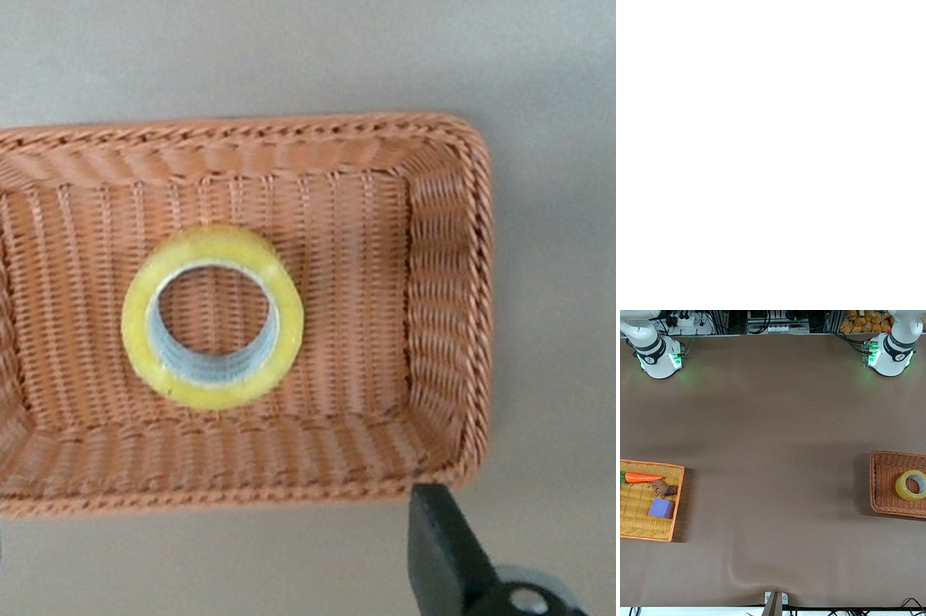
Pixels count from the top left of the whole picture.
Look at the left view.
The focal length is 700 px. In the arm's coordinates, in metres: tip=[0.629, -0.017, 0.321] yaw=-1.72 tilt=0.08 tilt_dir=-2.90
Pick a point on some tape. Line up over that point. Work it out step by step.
Tape: pixel (132, 324)
Going straight down, the gripper lands at: (220, 273)
Offset right in the image: about -0.054 m
Offset up in the image: about -0.021 m
Image right, in the arm's axes = (cos(yaw), sin(yaw)) = (cos(-1.72), sin(-1.72)) = (-0.149, -0.989)
Image up, in the arm's axes = (-sin(yaw), cos(yaw)) = (0.989, -0.149)
Move = offset right * image right + offset up * image up = -0.054 * (-0.149, -0.989) + (-0.021) * (0.989, -0.149) = (-0.013, 0.057) m
Goal = tip + move = (0.629, -0.017) + (-0.013, 0.057) = (0.616, 0.040) m
Length of the move = sqrt((-0.013)^2 + 0.057^2) = 0.058 m
Lined up to begin with (within 0.02 m)? 0.058 >= 0.02, so no
